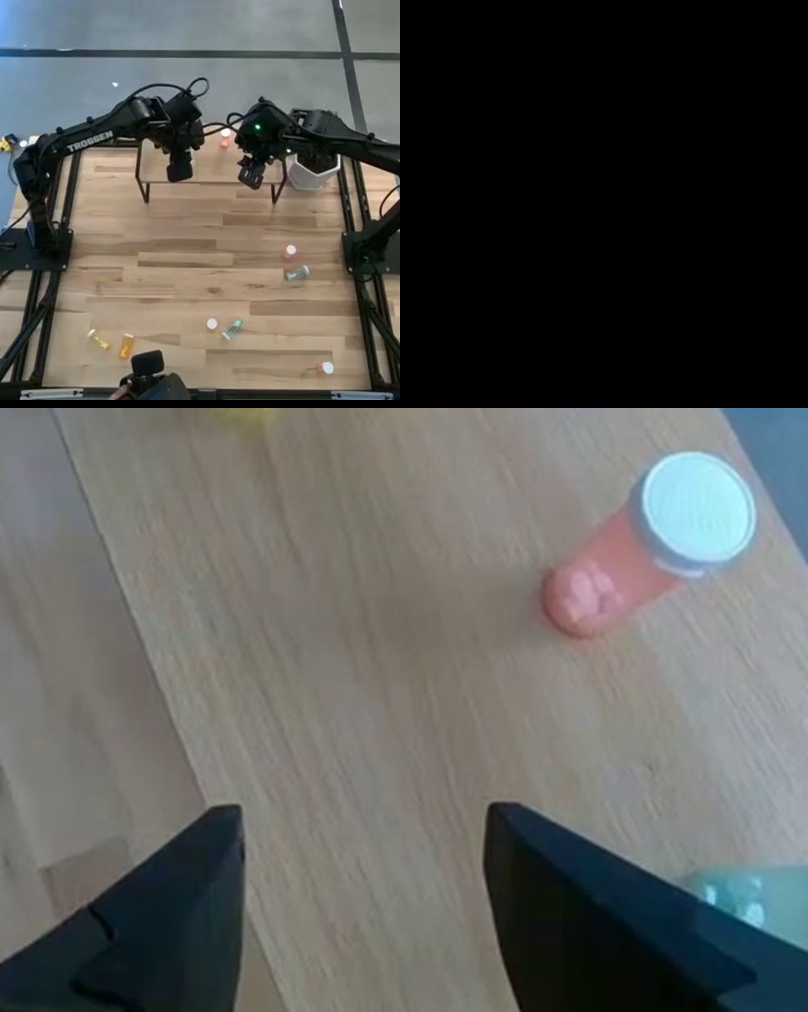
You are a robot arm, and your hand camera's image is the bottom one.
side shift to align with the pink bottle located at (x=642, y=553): 6.5 cm to the right
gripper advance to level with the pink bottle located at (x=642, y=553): 8.3 cm
